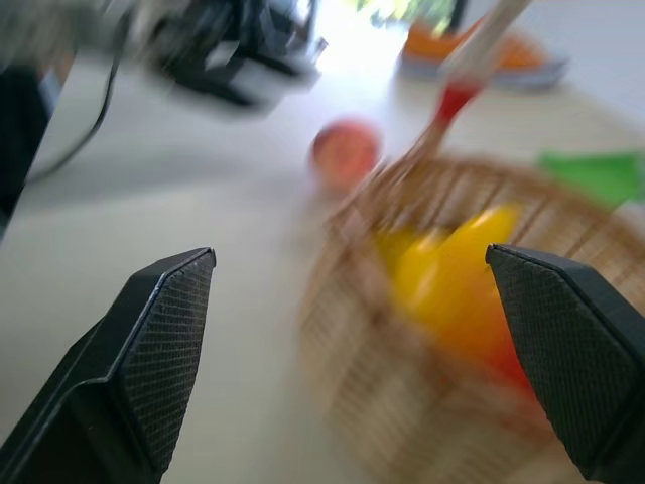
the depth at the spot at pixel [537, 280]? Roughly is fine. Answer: About 0.08 meters.
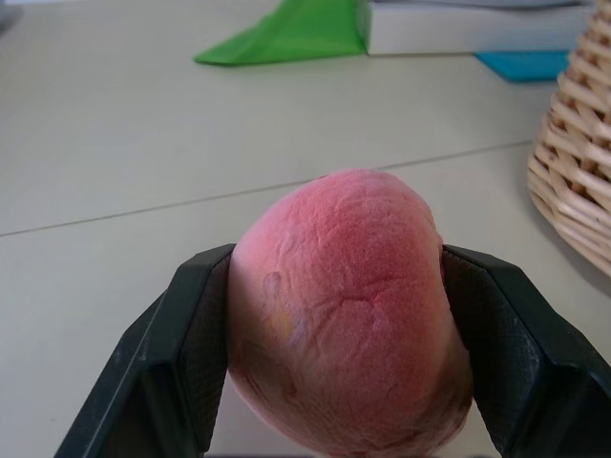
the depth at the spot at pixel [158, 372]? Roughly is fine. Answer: About 0.06 meters.
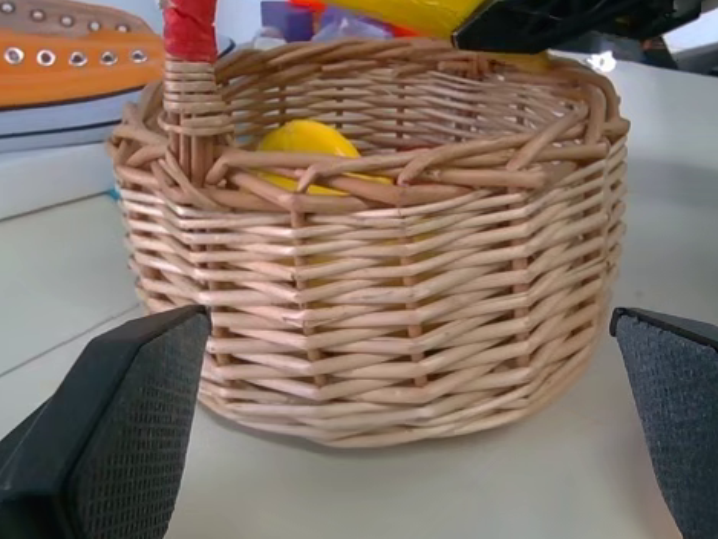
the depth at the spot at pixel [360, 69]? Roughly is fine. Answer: About 0.33 meters.
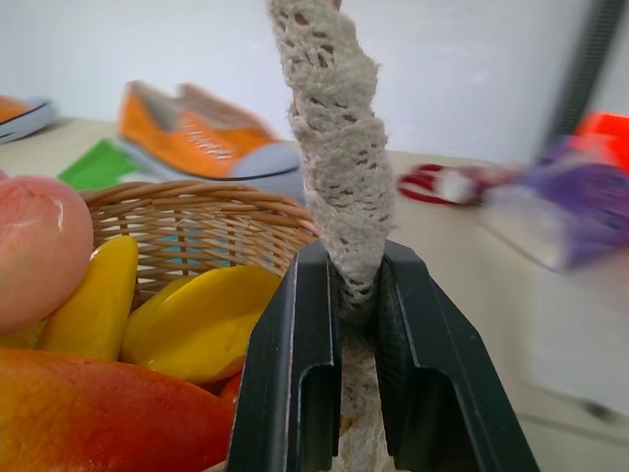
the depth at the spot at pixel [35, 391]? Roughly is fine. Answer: About 0.11 meters.
